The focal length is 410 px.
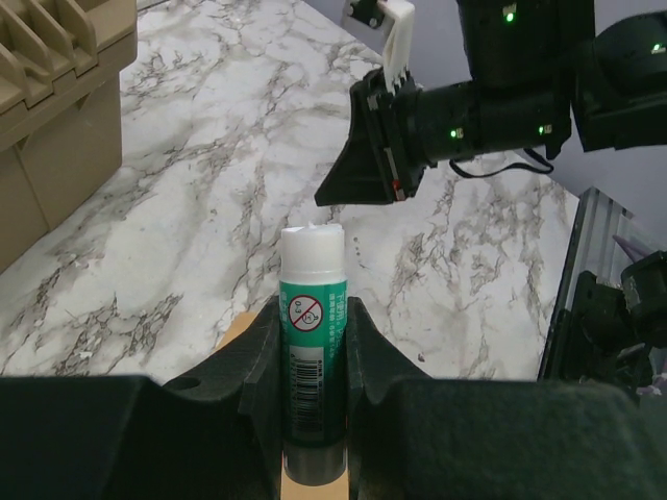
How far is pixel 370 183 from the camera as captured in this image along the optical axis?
0.361 m

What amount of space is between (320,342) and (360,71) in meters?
0.659

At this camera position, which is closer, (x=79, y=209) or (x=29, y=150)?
(x=29, y=150)

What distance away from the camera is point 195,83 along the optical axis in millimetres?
532

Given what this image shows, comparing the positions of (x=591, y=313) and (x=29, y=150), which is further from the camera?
(x=591, y=313)

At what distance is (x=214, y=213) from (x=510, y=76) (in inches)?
12.45

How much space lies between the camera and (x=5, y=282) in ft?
1.125

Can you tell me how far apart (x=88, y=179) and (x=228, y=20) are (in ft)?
1.261

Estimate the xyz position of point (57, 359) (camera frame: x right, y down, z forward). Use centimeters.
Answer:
(-22.7, 8.5, 32.9)

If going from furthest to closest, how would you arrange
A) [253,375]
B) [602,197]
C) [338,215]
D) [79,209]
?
[602,197] > [338,215] > [79,209] > [253,375]

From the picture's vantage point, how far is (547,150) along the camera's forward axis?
0.971 ft

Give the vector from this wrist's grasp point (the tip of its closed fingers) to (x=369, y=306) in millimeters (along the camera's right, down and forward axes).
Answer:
(43, 39, 307)

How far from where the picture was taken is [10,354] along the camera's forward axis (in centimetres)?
32.0

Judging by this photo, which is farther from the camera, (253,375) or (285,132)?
(285,132)

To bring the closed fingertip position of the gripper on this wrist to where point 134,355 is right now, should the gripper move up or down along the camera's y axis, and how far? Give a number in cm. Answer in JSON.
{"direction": "down", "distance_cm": 6.8}

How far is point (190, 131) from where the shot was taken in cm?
49.0

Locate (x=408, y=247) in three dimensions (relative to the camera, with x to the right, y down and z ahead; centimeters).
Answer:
(9.0, -1.0, 52.0)

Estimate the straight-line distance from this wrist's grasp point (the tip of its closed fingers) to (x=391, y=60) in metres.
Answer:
0.219

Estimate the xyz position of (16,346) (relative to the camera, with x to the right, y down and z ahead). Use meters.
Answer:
(-0.257, 0.073, 0.324)

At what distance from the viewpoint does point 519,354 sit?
496mm

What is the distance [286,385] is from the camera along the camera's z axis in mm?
73

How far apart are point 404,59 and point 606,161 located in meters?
0.553

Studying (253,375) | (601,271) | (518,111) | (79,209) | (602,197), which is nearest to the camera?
(253,375)

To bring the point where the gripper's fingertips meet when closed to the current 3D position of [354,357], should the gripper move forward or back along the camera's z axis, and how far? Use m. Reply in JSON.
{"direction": "back", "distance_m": 0.059}

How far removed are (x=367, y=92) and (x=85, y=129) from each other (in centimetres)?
23.1

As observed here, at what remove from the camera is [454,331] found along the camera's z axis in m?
0.479

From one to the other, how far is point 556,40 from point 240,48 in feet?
1.576
